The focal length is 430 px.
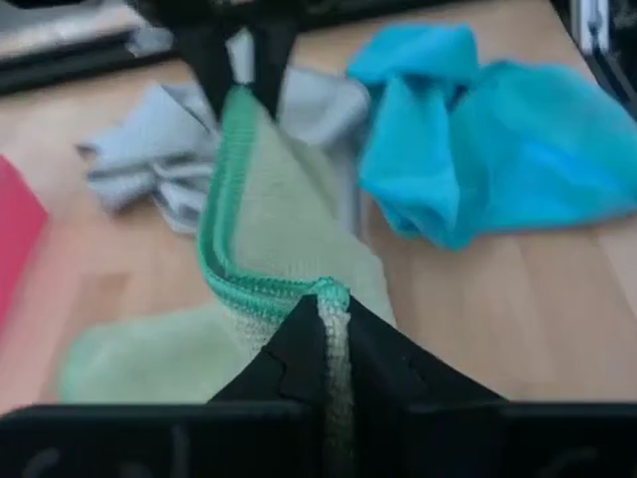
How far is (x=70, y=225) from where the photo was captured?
0.370 metres

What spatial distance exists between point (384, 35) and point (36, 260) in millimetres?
373

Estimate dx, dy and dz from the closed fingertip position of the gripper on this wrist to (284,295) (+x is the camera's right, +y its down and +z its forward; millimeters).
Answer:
(-11, -6, -4)

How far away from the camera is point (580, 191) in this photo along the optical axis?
27.1cm

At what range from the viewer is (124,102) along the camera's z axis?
0.463m

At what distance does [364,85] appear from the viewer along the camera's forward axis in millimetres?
350

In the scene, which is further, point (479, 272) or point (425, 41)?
point (425, 41)

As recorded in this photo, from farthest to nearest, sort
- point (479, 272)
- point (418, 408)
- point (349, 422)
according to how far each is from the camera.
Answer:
1. point (479, 272)
2. point (349, 422)
3. point (418, 408)

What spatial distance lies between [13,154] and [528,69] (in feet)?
1.669

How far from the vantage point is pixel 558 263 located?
0.868 feet

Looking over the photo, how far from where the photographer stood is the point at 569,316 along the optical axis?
246 mm

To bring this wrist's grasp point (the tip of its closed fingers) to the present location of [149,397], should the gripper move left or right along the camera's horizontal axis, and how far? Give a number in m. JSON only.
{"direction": "left", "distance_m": 0.107}

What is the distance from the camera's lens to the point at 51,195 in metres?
0.397

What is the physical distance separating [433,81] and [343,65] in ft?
0.427

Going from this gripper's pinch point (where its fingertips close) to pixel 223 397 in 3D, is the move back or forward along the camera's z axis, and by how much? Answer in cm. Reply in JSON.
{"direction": "back", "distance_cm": 5.0}

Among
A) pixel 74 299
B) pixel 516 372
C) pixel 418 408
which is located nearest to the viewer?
pixel 418 408

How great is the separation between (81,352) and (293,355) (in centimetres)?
27.0

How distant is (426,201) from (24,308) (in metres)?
0.316

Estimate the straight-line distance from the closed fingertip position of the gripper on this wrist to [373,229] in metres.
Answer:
0.198

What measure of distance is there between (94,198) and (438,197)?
0.303 meters

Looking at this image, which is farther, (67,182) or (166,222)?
(67,182)

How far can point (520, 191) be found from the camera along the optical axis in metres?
0.283

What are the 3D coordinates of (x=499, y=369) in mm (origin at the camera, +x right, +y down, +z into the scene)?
(97, 70, 237)

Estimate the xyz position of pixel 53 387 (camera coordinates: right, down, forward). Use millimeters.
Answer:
(-182, 102, 281)

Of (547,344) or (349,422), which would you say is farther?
(547,344)

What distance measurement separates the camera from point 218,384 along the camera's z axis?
0.256 metres

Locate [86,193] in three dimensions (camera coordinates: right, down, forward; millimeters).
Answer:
(-219, -43, 391)
